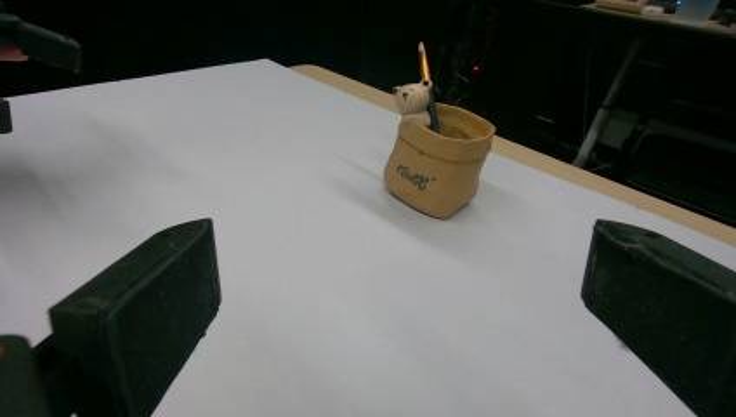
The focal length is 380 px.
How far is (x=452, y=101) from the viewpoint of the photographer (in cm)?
200.0

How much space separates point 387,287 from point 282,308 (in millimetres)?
72

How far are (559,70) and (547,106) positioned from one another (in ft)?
0.625

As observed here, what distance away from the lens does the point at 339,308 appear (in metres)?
0.242

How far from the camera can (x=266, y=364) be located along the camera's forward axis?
8.16 inches

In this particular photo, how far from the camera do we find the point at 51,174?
33.0cm

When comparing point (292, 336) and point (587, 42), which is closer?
point (292, 336)

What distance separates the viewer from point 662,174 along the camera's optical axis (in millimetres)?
938

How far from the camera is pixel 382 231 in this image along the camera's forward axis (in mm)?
309

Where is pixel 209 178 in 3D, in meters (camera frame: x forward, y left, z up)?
(0.350, 0.147, 0.028)

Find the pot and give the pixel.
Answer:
(438, 165)

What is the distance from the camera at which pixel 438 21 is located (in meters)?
1.670

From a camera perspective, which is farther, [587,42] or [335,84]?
[587,42]

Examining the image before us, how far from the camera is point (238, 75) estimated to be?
23.10 inches

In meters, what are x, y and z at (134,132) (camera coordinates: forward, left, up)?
(0.407, 0.252, 0.081)

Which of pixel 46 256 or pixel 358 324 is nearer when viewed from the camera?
pixel 358 324

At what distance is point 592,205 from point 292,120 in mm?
347

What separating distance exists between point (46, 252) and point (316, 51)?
1.309m
